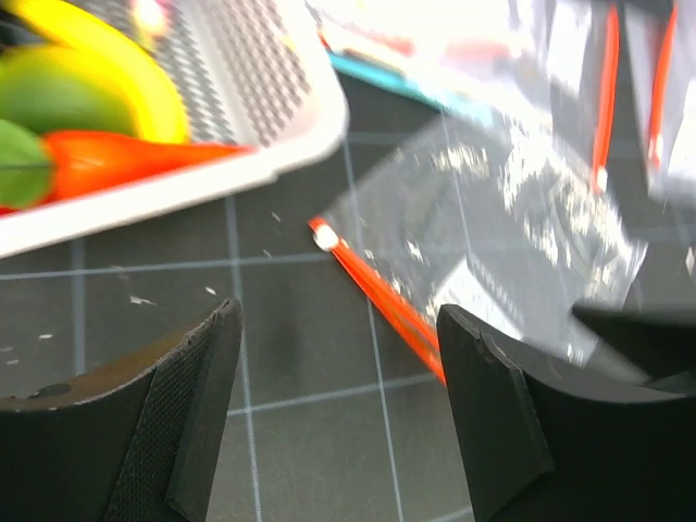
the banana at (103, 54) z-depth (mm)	281
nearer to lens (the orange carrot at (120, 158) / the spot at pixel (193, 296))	orange carrot at (120, 158)
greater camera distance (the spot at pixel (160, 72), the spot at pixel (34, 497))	spot at pixel (160, 72)
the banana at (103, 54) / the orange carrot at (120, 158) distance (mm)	99
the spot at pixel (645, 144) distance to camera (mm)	522
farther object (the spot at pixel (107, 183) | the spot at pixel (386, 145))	spot at pixel (386, 145)
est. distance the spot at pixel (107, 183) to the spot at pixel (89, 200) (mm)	37
